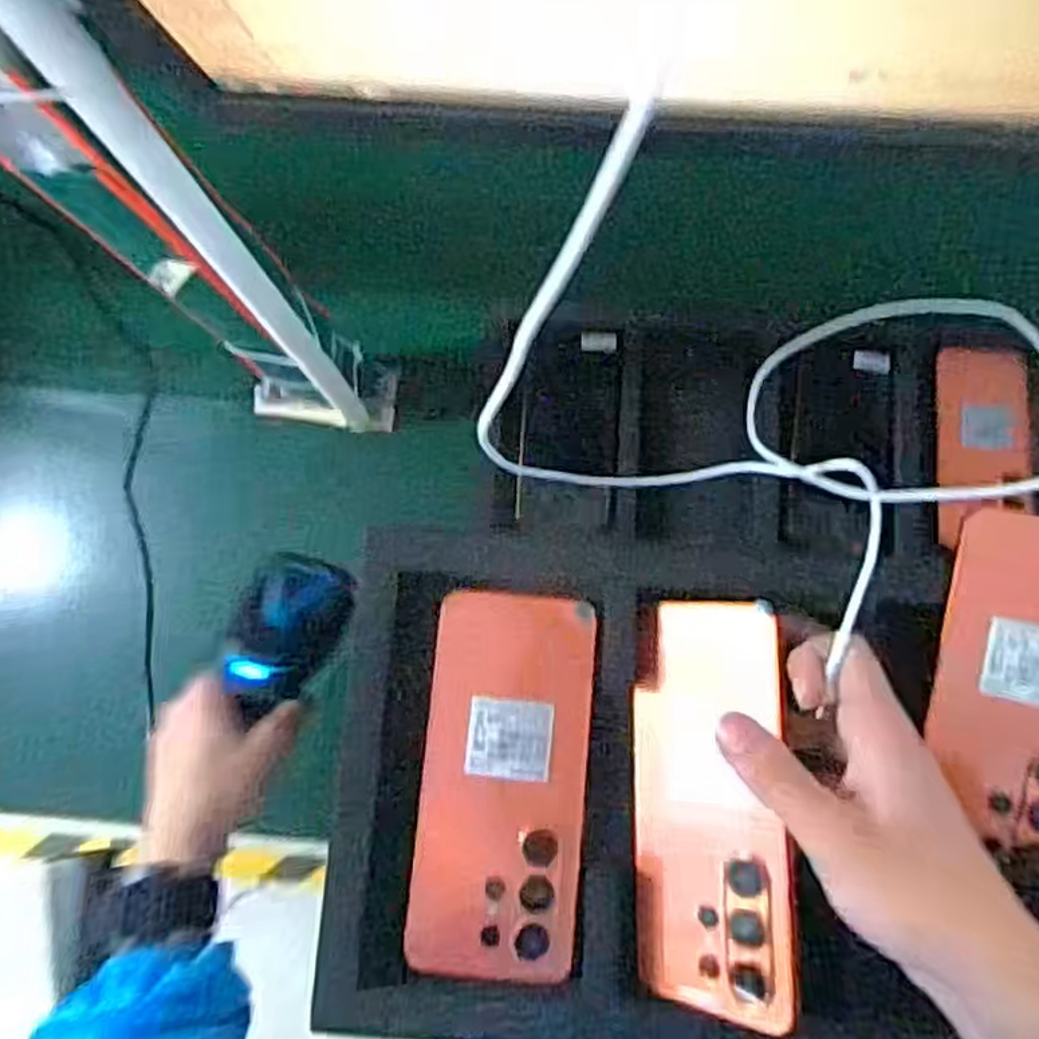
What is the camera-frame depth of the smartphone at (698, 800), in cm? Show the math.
Edge pixels: (703, 602), (720, 1020)
Physical size across the view: about 18.8 cm
Size in pixels = sqrt((720 - 703)^2 + (1020 - 602)^2) = 418 px
Focal length: about 860 px
Depth = focal length * physical size / size in pixels = 860 * 18.8 / 418 = 38.7 cm
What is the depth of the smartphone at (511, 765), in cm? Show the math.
Edge pixels: (519, 592), (482, 982)
Physical size across the view: about 18.8 cm
Size in pixels = sqrt((519 - 482)^2 + (982 - 592)^2) = 392 px
Depth = focal length * physical size / size in pixels = 860 * 18.8 / 392 = 41.2 cm
